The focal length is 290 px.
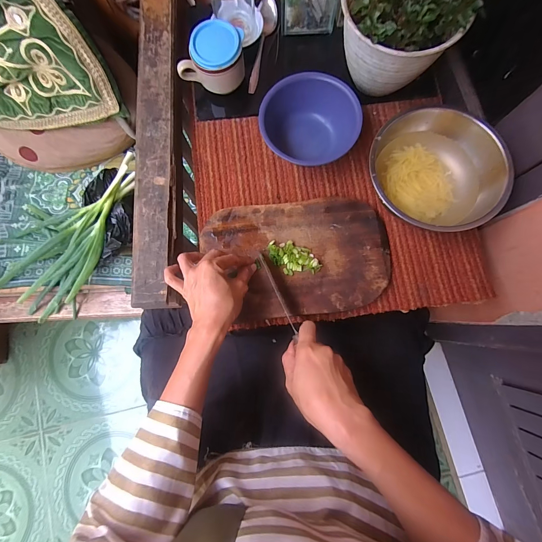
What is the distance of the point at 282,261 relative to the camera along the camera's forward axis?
1.443ft

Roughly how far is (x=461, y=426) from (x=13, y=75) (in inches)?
54.59

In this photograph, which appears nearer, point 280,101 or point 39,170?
point 280,101

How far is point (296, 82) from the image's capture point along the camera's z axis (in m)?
0.438

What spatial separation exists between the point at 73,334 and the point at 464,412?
49.20 inches

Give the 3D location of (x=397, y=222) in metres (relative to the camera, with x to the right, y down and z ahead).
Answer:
(0.206, -0.078, 0.468)

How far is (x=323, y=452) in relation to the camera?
1.141ft

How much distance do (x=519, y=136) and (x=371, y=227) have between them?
23.5 cm

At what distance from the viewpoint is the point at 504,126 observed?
0.430 meters

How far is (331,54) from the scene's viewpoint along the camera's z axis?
1.688 ft

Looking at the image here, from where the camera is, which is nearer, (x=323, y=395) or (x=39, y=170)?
(x=323, y=395)

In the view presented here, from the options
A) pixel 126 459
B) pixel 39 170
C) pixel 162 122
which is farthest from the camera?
pixel 39 170

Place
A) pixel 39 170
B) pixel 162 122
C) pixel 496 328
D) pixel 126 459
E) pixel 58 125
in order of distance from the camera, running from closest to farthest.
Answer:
pixel 126 459, pixel 162 122, pixel 496 328, pixel 58 125, pixel 39 170

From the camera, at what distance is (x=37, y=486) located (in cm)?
88.9

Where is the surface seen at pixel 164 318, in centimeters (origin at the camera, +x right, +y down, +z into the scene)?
(-20.4, 9.1, 55.2)

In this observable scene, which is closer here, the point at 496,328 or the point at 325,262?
the point at 325,262

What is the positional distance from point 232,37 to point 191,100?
12.4 cm

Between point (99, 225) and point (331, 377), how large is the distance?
0.579 m

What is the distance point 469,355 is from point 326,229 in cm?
60.0

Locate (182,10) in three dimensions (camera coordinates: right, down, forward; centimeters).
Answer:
(-17.1, -50.1, 55.4)

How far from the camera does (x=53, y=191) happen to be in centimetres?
72.0

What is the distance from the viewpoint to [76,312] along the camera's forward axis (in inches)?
27.07

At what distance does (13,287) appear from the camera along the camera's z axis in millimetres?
670
